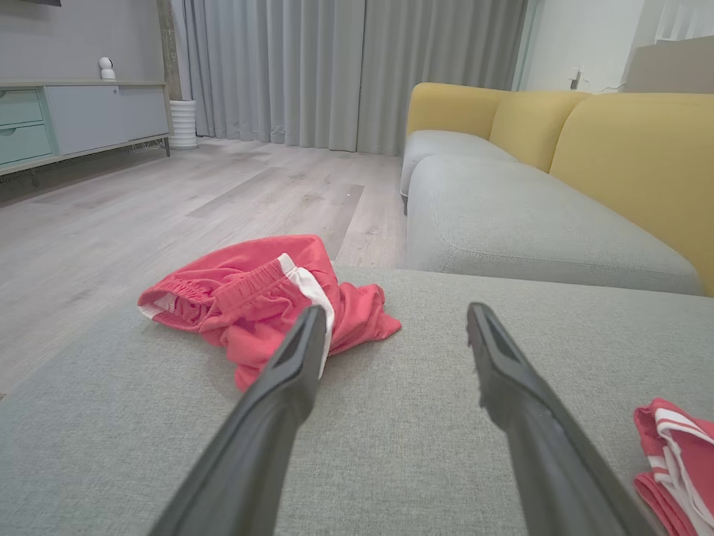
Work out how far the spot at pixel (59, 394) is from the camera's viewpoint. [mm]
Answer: 285 millimeters
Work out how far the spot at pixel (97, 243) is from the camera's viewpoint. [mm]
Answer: 1401 millimeters
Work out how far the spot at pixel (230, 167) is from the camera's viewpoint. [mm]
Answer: 2678 millimeters
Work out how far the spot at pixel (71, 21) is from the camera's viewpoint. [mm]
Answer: 2323 millimeters
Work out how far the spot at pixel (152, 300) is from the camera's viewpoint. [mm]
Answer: 351 millimeters
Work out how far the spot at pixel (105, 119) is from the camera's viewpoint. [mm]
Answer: 2192 millimeters
